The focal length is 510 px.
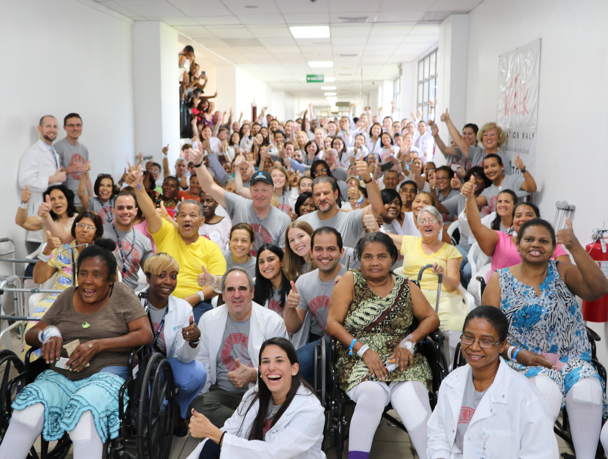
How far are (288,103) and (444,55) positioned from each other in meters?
19.1

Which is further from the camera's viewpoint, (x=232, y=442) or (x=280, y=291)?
(x=280, y=291)

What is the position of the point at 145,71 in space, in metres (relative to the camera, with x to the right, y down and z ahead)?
(-2.49, -2.48, 8.01)

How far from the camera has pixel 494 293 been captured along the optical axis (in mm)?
2701

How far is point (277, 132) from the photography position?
8758 mm

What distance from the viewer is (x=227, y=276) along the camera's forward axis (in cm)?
288

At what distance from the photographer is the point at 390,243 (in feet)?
8.96

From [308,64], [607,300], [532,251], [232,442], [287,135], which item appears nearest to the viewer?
[232,442]

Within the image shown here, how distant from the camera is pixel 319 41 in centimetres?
1001

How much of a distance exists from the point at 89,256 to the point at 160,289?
46 cm

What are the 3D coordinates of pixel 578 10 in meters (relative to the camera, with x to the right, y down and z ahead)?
(2.10, -1.67, 3.90)

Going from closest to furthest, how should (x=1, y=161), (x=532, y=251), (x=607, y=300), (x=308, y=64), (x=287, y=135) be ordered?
(x=532, y=251) → (x=607, y=300) → (x=1, y=161) → (x=287, y=135) → (x=308, y=64)

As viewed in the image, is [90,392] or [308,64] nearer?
[90,392]

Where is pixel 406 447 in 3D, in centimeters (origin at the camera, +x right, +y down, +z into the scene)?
(58, 124, 291)

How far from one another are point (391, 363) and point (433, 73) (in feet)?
32.5

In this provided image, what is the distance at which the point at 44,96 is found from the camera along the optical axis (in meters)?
5.48

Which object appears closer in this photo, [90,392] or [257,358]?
[90,392]

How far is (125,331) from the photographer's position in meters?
2.63

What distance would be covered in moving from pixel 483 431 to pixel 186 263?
2.38 metres

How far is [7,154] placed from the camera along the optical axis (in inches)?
192

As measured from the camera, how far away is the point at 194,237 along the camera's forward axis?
375 centimetres

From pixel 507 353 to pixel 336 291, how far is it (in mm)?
906

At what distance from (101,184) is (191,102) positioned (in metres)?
6.30
